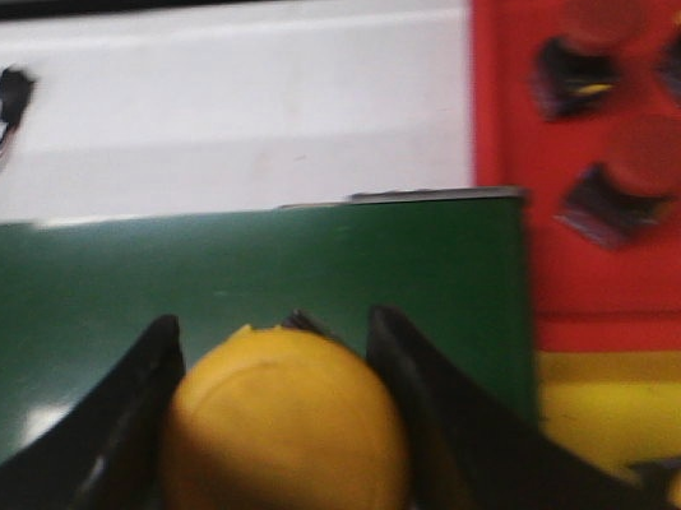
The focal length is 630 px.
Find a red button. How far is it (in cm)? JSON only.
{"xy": [643, 160], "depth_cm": 26.2}
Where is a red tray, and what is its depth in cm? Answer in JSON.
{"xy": [600, 300], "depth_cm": 31.2}
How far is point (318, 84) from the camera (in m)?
0.393
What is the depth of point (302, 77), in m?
0.397
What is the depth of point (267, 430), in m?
0.086
